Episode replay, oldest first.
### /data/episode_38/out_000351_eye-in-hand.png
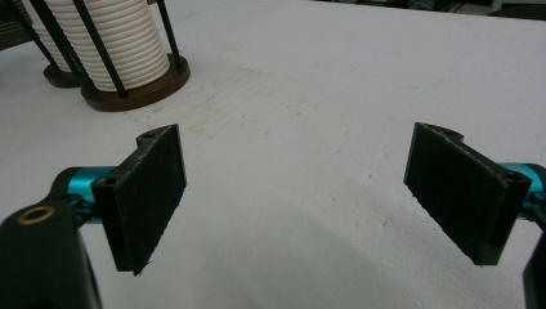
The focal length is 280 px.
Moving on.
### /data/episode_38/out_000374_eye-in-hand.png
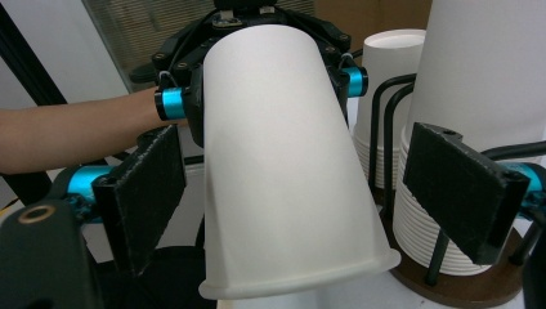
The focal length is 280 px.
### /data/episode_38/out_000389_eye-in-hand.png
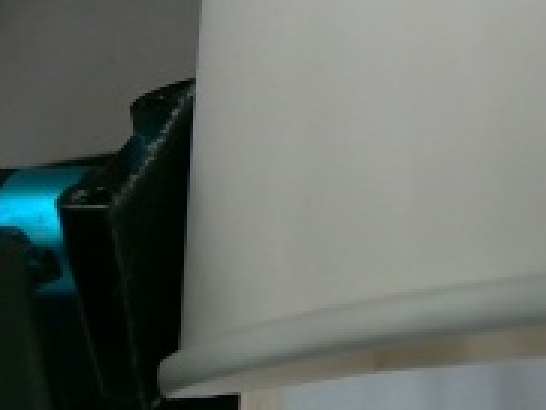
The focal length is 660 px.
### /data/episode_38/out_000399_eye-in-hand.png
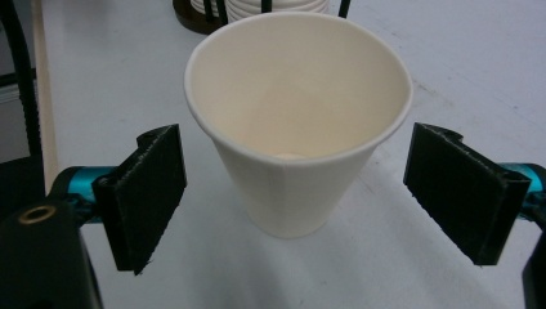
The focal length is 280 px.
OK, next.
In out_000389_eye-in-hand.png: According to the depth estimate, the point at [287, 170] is 7.0 cm from the camera.
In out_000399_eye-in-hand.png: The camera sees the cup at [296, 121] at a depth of 15.1 cm.
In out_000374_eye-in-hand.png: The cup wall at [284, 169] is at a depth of 8.7 cm.
